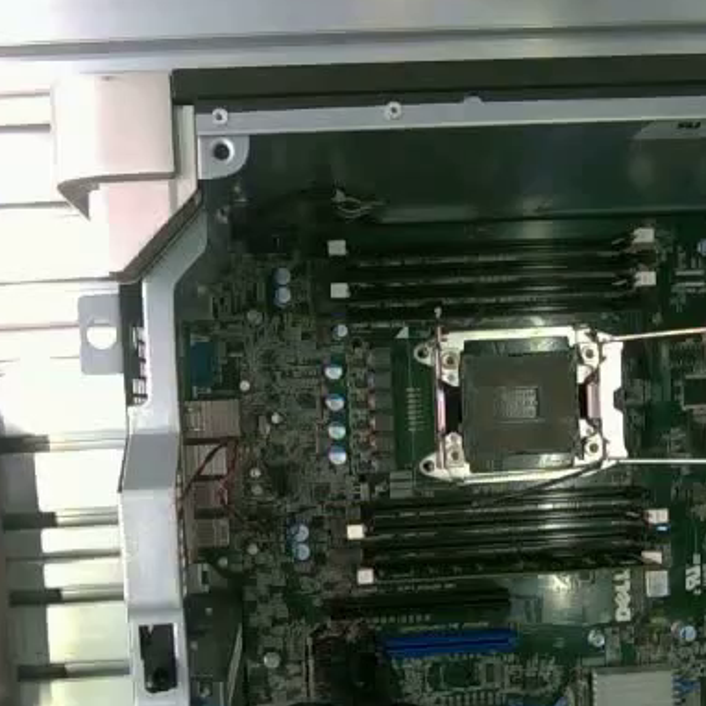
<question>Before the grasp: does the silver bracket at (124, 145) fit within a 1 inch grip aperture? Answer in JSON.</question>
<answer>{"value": false}</answer>
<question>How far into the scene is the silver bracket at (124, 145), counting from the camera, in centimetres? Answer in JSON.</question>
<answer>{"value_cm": 20.5}</answer>
